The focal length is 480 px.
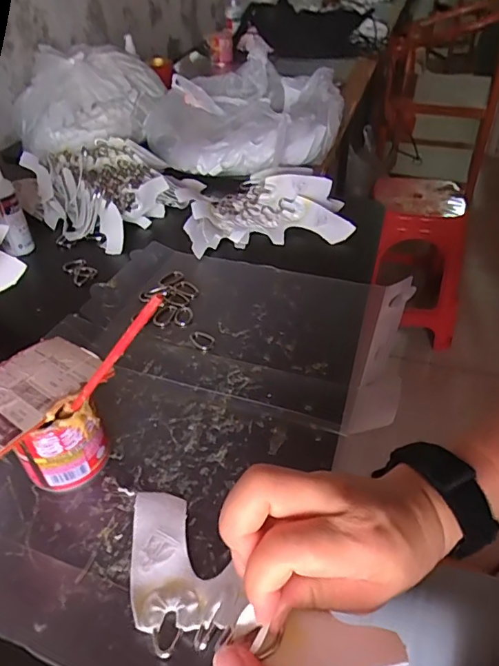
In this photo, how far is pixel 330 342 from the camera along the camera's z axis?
47.6 centimetres

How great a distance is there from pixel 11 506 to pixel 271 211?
18.72 inches

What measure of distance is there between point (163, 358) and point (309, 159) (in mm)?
470

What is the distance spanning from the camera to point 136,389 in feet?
1.44

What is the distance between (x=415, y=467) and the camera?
0.27 meters

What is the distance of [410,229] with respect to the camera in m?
1.37

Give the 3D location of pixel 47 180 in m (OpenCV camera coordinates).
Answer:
(-0.279, -0.211, 0.666)

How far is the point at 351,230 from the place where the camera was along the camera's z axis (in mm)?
629

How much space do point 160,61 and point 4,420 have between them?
3.508 feet

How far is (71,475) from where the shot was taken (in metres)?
0.36

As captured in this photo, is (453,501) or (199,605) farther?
(199,605)

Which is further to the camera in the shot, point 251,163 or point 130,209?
point 251,163

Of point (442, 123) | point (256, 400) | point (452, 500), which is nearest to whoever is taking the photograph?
point (452, 500)

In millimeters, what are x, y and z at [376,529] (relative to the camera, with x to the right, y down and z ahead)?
(56, 87, 214)

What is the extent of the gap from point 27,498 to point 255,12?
5.166 ft

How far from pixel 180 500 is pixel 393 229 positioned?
3.924 feet

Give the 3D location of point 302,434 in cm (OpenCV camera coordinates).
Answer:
(4.3, 8.3, 39.6)

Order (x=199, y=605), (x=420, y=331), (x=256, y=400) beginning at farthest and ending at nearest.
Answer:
(x=420, y=331), (x=256, y=400), (x=199, y=605)

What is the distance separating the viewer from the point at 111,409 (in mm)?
428

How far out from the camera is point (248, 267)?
23.38 inches

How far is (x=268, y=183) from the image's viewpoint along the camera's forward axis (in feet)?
2.25

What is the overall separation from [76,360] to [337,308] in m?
0.28

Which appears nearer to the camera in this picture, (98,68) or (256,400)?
(256,400)
